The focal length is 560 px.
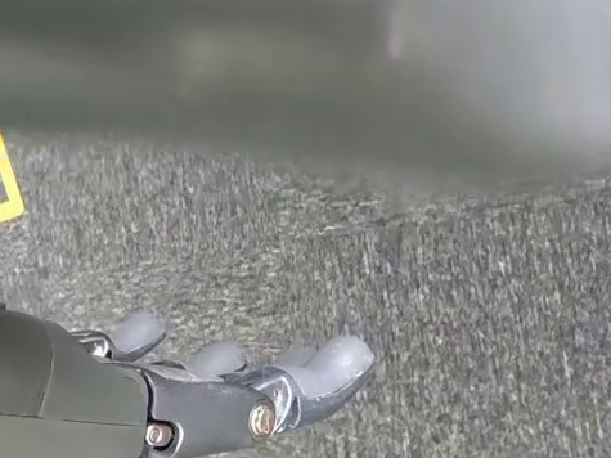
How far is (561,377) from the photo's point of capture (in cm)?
32.5

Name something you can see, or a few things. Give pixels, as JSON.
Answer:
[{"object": "carpet floor", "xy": [512, 331]}]

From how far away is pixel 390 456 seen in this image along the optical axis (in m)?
0.356

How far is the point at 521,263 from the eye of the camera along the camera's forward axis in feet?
1.080

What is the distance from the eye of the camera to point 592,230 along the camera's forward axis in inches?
12.54

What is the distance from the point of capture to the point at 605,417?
318 mm

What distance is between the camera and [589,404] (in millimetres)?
320
